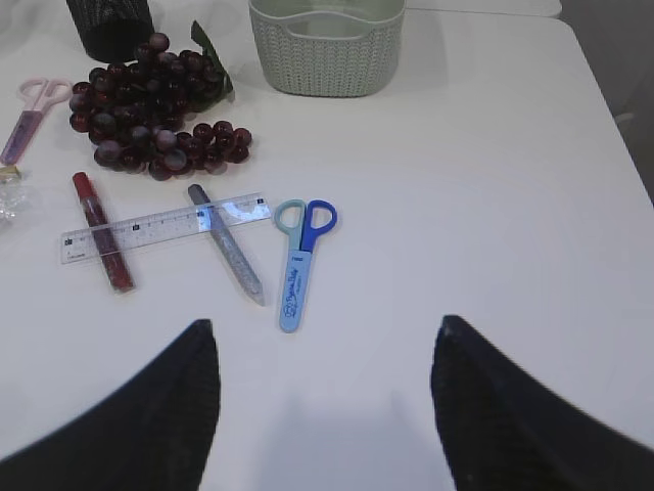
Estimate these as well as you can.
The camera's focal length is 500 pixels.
If an object at the centre and the silver glue pen at (221, 234) were listed from left to right, would the silver glue pen at (221, 234) be listed after or before the centre object? Answer in JSON. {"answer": "before"}
From the camera's view, a person staring at the red glue pen at (112, 258) hears 'look at the blue scissors'. Which way do they turn, left or right? Answer in JSON. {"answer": "right"}
If the photo were cut vertically halfway between the blue scissors and the red glue pen at (112, 258), would the blue scissors be on the left or right piece? Answer in JSON. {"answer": "right"}
